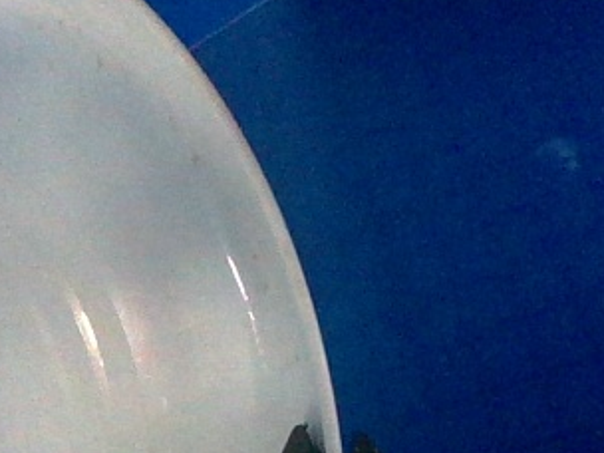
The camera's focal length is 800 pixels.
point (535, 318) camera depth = 31.6 cm
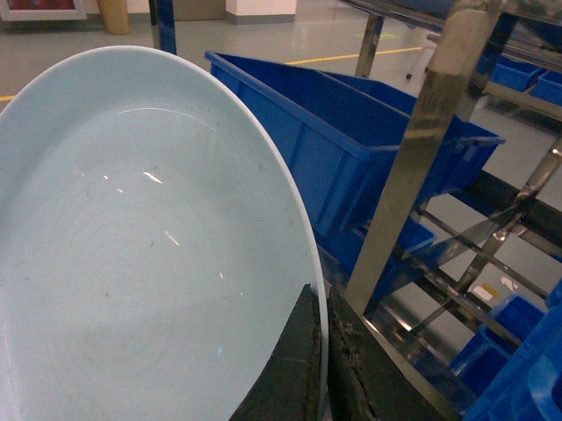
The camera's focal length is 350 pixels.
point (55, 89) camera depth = 12.9 cm
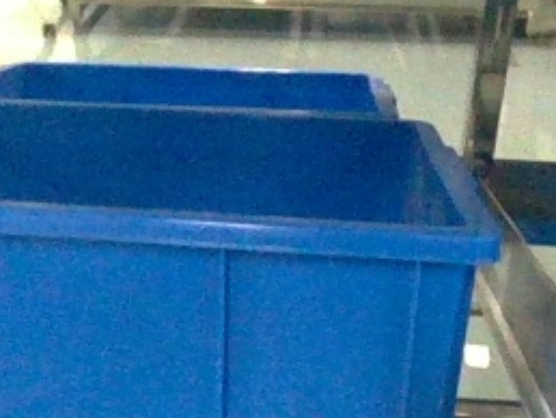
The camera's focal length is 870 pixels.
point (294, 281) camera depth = 44.8 cm
